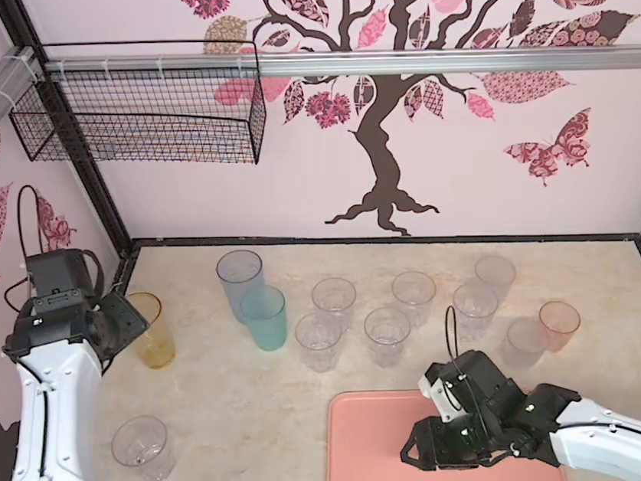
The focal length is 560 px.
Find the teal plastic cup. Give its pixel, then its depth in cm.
(265, 309), 108.3 cm
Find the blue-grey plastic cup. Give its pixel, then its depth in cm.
(240, 272), 104.3 cm
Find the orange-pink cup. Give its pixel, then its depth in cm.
(560, 320), 100.6 cm
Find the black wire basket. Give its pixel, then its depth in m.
(217, 116), 0.811 m
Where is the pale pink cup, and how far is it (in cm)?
(526, 342), 105.1 cm
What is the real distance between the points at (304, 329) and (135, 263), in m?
0.450
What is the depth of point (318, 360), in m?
1.013
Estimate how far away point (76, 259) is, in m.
0.639
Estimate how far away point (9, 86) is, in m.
0.825
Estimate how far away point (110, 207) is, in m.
1.161
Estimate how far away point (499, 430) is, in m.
0.641
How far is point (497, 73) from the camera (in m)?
0.996
